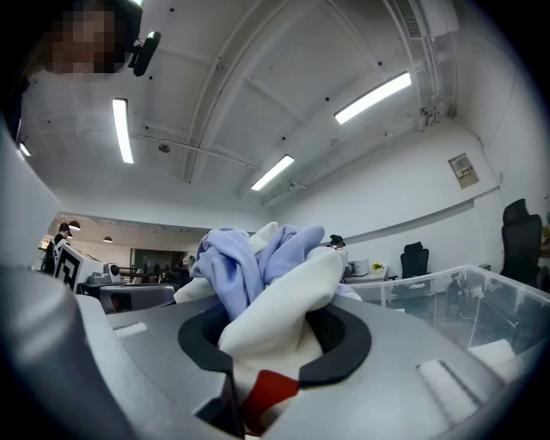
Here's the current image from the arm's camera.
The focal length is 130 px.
[INFO] camera depth of the surface at (221,178) (meters): 3.22
[INFO] distance camera to the surface at (346,245) (meters): 2.61
[INFO] nearer to lens (the surface at (298,215) / the surface at (365,165)): surface at (365,165)
[INFO] depth of the surface at (291,149) (meters): 2.46
[INFO] the surface at (210,214) vs the surface at (185,225) farther: surface at (210,214)
[INFO] point-to-point distance the surface at (221,178)–the surface at (365,165) (meters): 3.46
[INFO] true distance the surface at (185,225) to the surface at (210,214) (meters): 0.72
